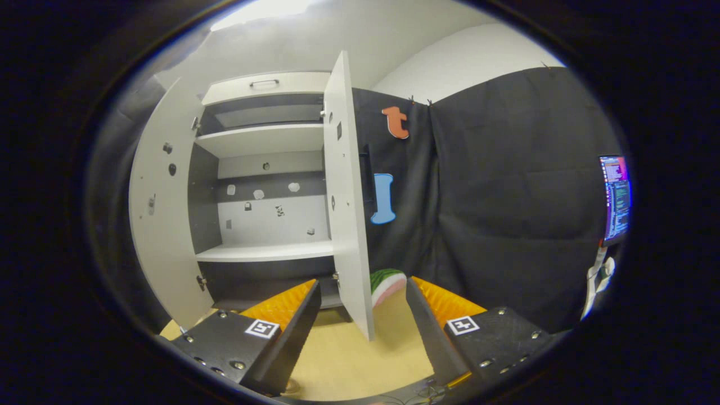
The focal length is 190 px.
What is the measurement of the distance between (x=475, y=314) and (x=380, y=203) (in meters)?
0.934

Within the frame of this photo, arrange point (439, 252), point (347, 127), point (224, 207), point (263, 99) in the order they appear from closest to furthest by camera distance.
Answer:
point (347, 127)
point (263, 99)
point (224, 207)
point (439, 252)

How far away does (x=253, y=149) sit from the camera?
60.9 cm

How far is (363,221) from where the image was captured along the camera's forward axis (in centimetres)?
28.0

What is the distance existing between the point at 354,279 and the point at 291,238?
19.87 inches

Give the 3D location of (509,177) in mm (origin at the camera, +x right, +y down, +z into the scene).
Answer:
(798, -178, 713)

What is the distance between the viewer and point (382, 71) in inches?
67.23

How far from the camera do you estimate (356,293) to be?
1.064ft

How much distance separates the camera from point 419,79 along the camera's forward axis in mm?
1268

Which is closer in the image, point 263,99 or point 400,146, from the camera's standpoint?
point 263,99

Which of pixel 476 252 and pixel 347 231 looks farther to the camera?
pixel 476 252

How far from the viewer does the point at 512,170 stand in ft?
2.255

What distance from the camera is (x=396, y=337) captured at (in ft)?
1.539

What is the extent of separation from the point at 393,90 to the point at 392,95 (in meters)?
0.848

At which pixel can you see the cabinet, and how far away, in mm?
(264, 185), 696 mm

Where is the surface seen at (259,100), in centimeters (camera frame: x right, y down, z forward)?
(-37.4, -44.1, 47.6)

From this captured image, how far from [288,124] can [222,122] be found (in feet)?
1.090

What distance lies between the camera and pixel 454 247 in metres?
1.054
